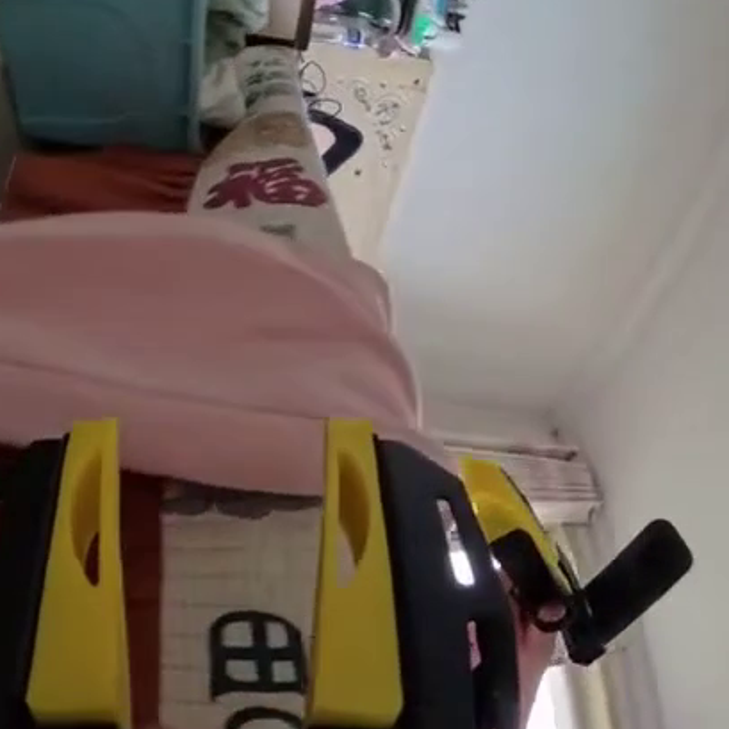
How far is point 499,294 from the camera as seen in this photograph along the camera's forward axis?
373.6cm

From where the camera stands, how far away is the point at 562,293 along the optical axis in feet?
12.764

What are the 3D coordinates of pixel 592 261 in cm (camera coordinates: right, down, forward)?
(178.3, -79.4, 373.4)

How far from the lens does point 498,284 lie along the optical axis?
3.657m

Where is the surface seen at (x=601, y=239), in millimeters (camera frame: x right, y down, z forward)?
(1807, -928, 3596)

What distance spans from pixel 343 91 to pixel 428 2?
674mm

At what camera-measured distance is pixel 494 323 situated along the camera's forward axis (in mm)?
3943

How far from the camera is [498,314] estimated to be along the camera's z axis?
3.879m

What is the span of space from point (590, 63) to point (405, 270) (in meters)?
1.789

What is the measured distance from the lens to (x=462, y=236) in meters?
3.311

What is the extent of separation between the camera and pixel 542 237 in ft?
11.351

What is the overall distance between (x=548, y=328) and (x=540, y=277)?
1.933ft

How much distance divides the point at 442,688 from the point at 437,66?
2981mm

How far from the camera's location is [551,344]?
4.289 metres

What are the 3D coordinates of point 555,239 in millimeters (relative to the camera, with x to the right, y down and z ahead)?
(1387, -882, 3497)

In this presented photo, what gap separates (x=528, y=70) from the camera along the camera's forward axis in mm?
2630

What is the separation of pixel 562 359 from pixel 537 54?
2.642 m
